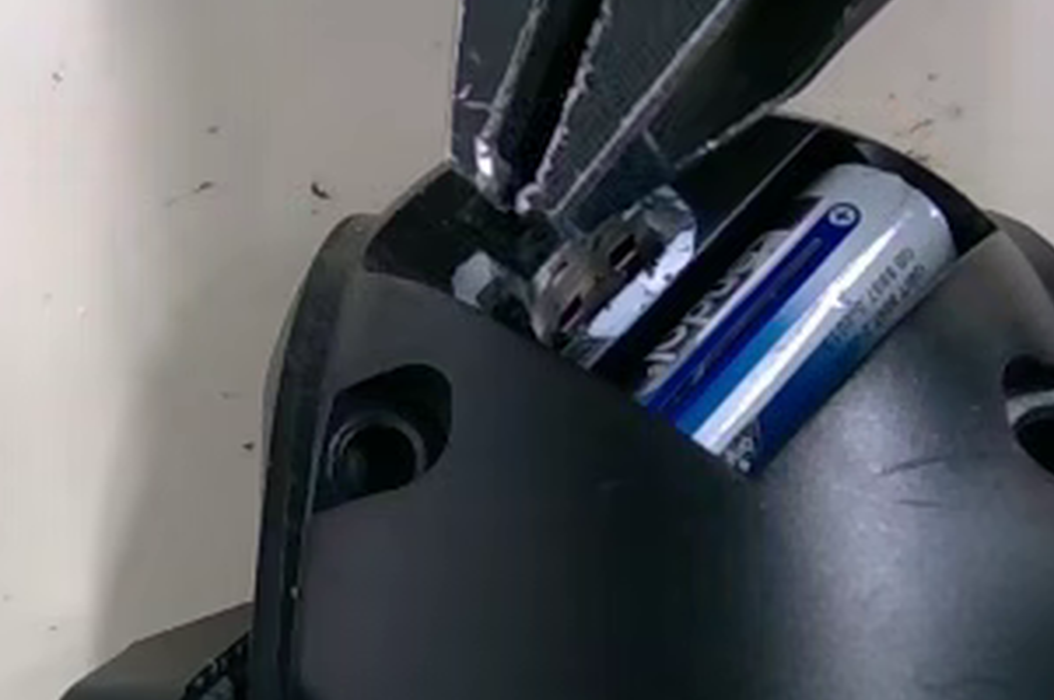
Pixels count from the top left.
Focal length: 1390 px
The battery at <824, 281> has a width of 1 cm.
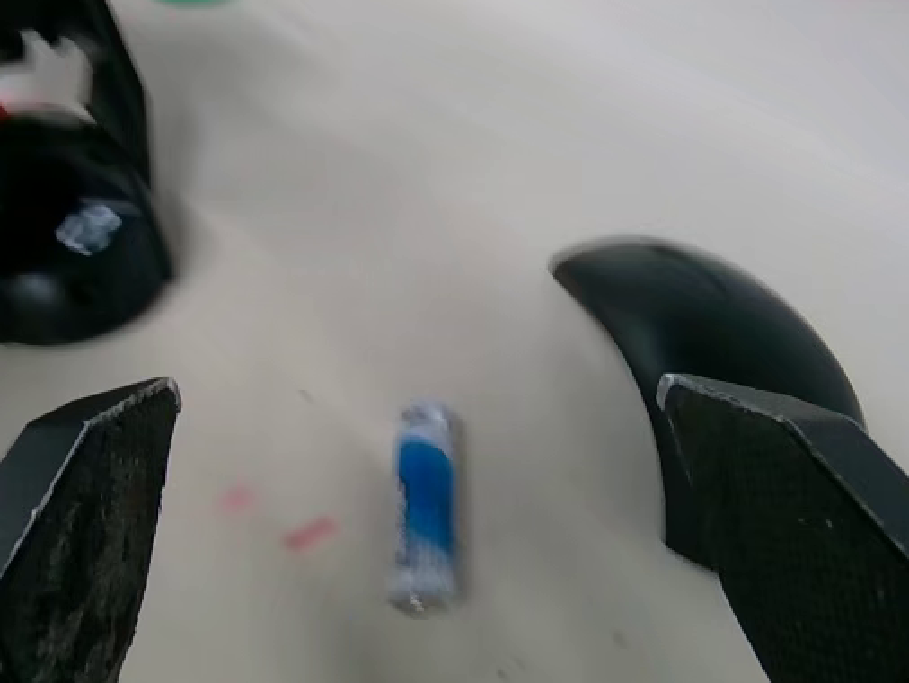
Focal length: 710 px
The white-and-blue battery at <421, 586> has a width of 1 cm.
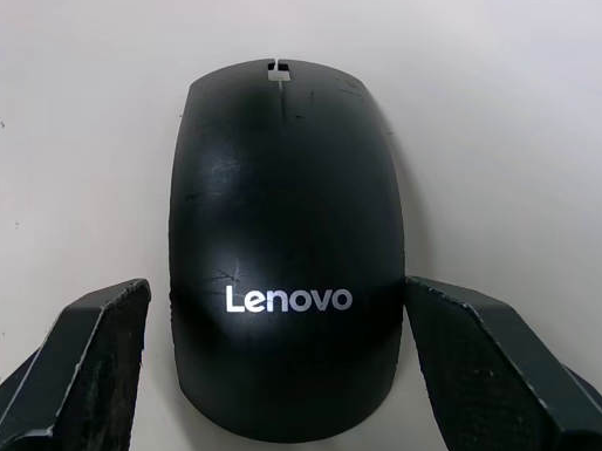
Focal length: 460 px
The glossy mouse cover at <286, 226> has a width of 5 cm.
